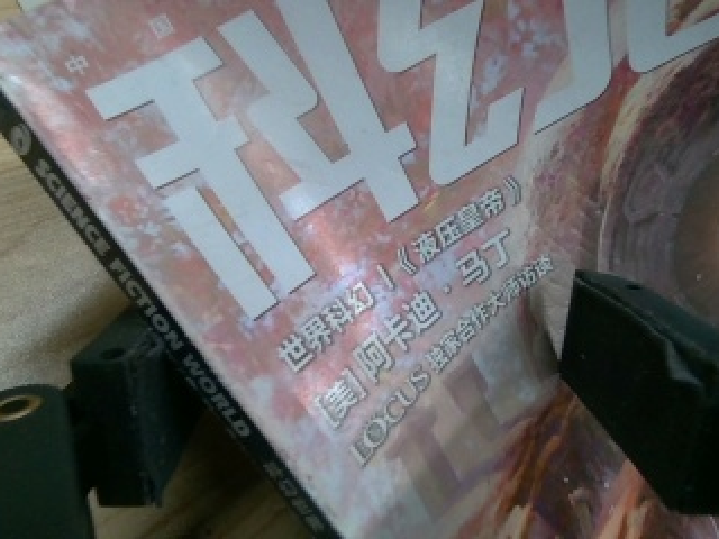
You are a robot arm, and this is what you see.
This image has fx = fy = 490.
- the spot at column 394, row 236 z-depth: 3.1 inches
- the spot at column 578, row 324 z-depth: 3.4 inches
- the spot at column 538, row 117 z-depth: 3.4 inches
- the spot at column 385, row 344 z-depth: 3.0 inches
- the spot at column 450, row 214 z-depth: 3.2 inches
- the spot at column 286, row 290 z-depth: 2.7 inches
